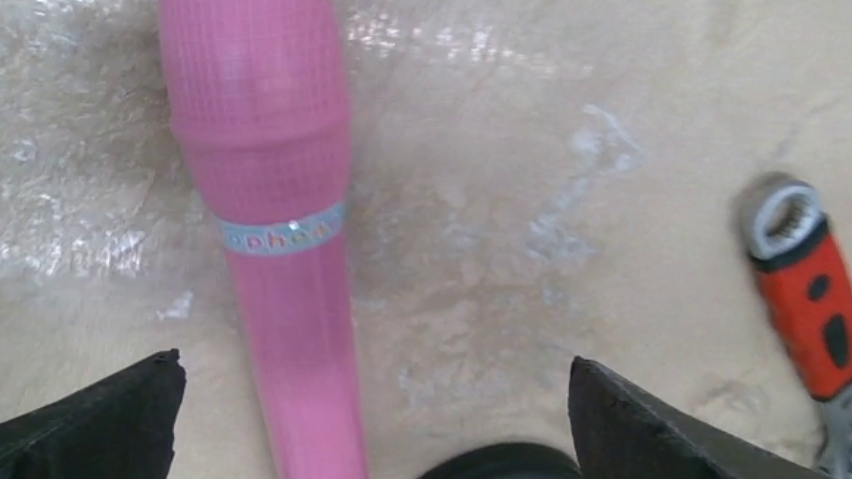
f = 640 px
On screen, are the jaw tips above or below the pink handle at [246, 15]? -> below
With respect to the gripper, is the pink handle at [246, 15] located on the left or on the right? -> left
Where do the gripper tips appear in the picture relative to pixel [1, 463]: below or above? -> above
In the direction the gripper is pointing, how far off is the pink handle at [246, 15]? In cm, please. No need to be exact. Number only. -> 5
